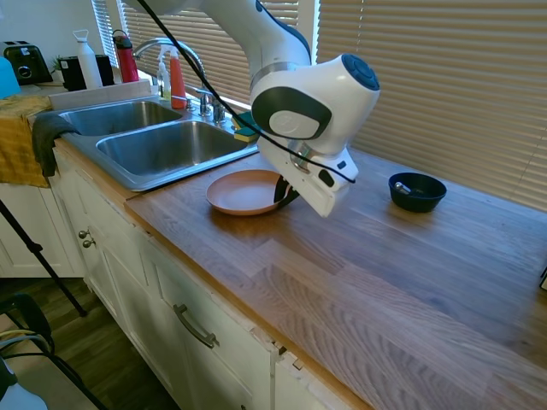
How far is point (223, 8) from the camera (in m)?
0.44
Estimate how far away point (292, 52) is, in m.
0.47
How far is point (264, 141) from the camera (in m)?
0.63
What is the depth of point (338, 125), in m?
0.48
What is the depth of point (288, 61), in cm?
45.5
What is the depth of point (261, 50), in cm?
48.6
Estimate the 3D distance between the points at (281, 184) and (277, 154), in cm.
6.8
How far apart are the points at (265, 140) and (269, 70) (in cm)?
18.8
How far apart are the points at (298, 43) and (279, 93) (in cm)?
11.9
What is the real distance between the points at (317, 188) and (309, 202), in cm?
3.6
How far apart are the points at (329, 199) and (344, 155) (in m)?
0.08
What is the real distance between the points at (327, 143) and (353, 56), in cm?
12.4
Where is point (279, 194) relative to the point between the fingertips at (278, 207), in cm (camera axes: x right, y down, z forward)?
0.3, -2.8, -4.1
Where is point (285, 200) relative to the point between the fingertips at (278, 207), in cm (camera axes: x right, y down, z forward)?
1.5, -1.6, -4.6
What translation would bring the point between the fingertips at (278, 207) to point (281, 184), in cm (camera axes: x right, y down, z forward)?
0.6, -4.6, -5.8
